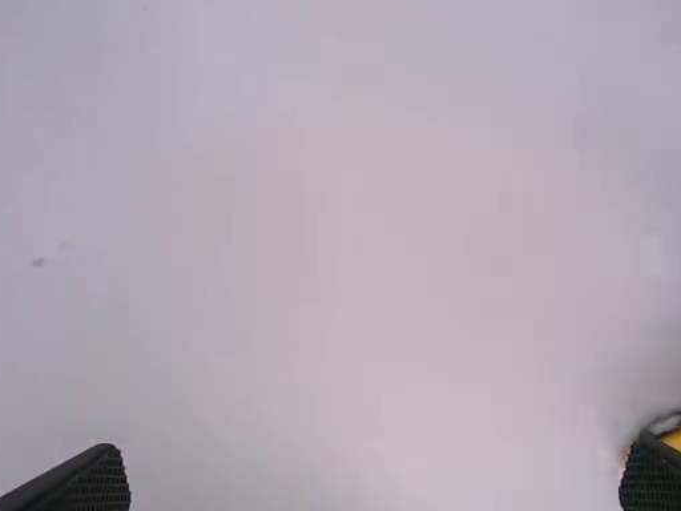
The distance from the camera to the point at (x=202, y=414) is 22.0 cm.
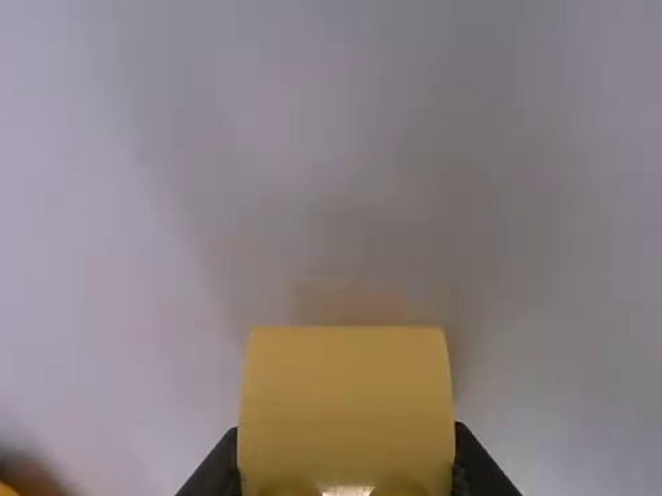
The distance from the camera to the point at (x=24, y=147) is 9.8 cm.
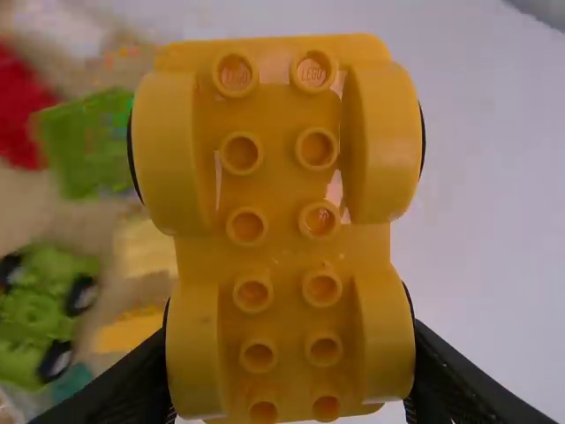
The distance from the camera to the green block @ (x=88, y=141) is 22.1 cm.
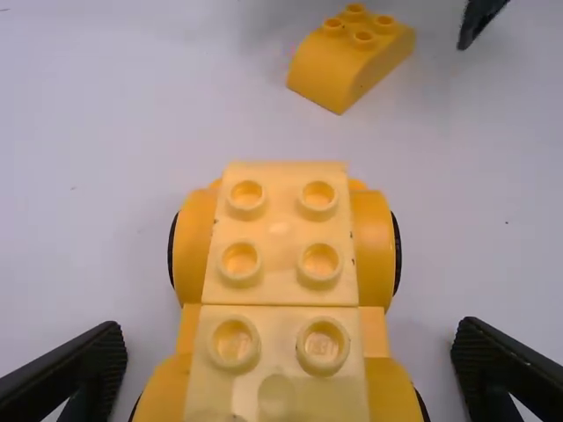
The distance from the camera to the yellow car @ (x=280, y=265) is 7.2 cm.
